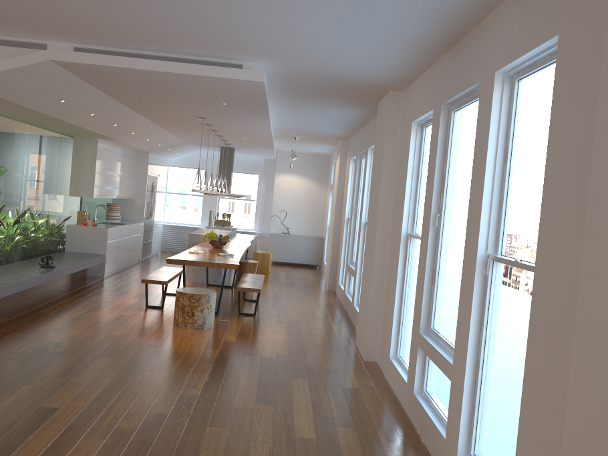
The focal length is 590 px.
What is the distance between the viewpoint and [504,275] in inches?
119

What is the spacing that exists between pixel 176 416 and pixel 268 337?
256cm

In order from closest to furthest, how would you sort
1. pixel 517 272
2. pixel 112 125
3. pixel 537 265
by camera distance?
pixel 537 265 → pixel 517 272 → pixel 112 125

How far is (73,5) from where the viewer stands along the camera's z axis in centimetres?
399

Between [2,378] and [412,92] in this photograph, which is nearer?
[2,378]

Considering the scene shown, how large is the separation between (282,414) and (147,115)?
5236mm

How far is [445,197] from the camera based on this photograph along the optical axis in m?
4.23

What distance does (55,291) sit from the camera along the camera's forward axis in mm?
8249

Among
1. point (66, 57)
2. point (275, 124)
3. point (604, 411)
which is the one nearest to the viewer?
point (604, 411)

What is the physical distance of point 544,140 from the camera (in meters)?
2.78

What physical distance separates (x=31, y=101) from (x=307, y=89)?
283 centimetres

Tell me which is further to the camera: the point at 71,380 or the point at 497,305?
the point at 71,380

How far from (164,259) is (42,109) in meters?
6.77

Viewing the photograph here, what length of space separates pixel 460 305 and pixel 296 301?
231 inches

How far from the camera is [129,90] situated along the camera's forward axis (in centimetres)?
619

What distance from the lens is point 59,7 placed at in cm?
405

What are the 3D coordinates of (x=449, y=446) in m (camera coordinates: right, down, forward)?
(0.84, 1.26, 3.43)

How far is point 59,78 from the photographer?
18.3 ft

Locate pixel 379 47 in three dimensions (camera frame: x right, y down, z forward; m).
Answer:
(0.55, -1.32, 4.30)

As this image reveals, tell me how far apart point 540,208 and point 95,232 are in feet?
28.2

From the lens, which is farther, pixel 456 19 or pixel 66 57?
pixel 66 57

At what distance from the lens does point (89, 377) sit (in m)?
4.73

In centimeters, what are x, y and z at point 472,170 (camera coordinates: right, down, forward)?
(99, -34, 345)
